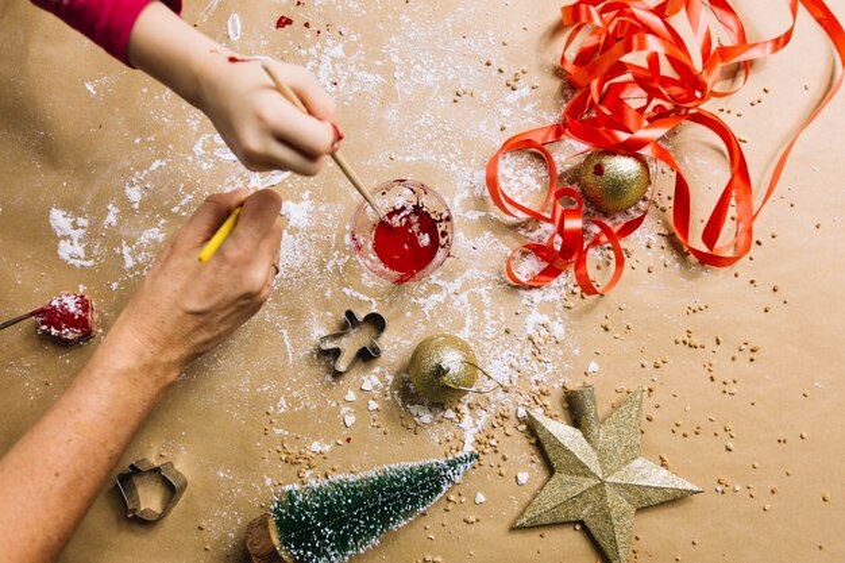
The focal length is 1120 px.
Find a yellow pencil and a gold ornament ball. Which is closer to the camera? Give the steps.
Yellow pencil: pixel (220, 235), depth ~ 79.4 cm
Gold ornament ball: pixel (613, 180), depth ~ 93.1 cm
Compare the depths: 79.4 < 93.1
Closer to the camera: yellow pencil
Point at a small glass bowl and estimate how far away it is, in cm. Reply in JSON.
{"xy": [389, 204], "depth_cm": 95.9}
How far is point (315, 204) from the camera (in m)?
0.969
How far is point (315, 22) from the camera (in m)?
0.980
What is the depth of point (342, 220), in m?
0.968
